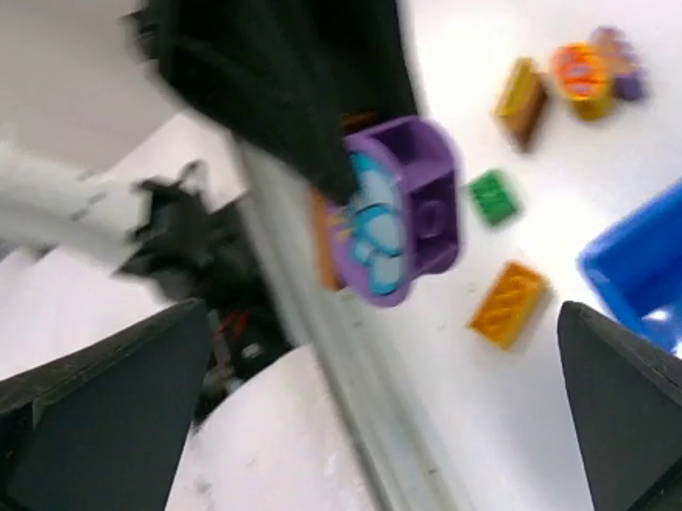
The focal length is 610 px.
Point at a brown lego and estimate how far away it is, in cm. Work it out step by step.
Pixel: (525, 95)
Opposite edges: (502, 95), (542, 110)
Size in the image = √((542 − 502)² + (110 − 95)²) = 43 px
Actual size ≈ 3.6 cm
Distance = focal length × actual size ÷ size in the image = 610 × 3.6 ÷ 43 = 51.1 cm
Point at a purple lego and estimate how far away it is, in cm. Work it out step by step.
Pixel: (394, 236)
Opposite edges: (387, 123), (398, 305)
Size in the image = √((398 − 387)² + (305 − 123)²) = 182 px
Actual size ≈ 6.3 cm
Distance = focal length × actual size ÷ size in the image = 610 × 6.3 ÷ 182 = 21.1 cm
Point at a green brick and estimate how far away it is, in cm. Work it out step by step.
Pixel: (491, 193)
Opposite edges: (481, 174), (503, 219)
Size in the image = √((503 − 481)² + (219 − 174)²) = 50 px
Actual size ≈ 4.4 cm
Distance = focal length × actual size ÷ size in the image = 610 × 4.4 ÷ 50 = 53.7 cm
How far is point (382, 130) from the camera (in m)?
0.21
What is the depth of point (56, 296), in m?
0.75
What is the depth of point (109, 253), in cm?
48.7
